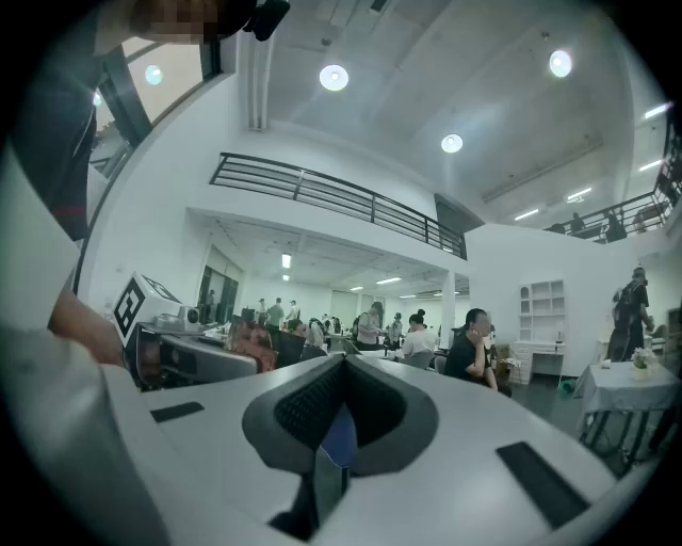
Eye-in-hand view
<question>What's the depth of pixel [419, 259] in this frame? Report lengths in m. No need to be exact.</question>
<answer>3.5m</answer>
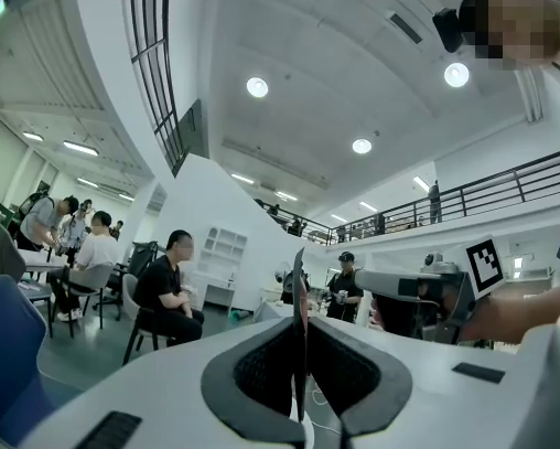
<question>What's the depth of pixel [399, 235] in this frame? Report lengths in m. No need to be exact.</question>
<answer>4.1m</answer>
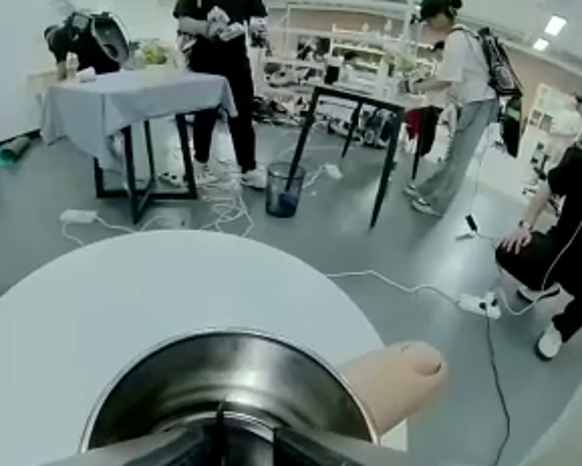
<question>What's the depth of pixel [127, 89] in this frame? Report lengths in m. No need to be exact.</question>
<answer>1.3m</answer>
